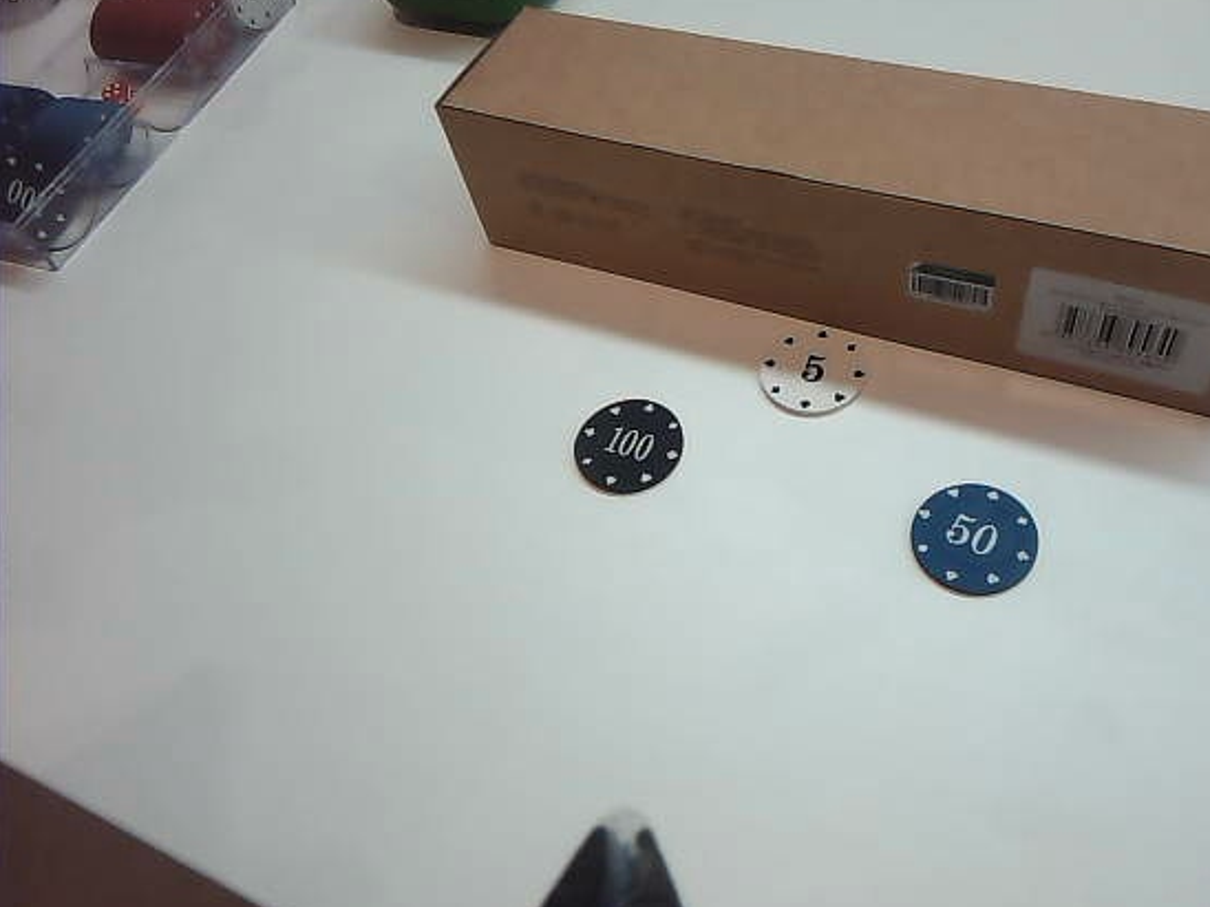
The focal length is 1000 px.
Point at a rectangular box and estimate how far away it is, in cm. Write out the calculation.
Pixel: (879, 159)
Edges: (855, 333), (897, 67)
Size in pixels = √((897 − 855)² + (333 − 67)²) = 269 px
Physical size ≈ 9.1 cm
Depth = focal length × physical size / size in pixels = 1000 × 9.1 / 269 = 33.8 cm
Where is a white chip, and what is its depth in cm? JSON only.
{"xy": [813, 374], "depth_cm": 35.6}
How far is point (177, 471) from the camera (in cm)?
36.8
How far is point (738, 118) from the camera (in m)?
0.340
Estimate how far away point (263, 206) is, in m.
0.448
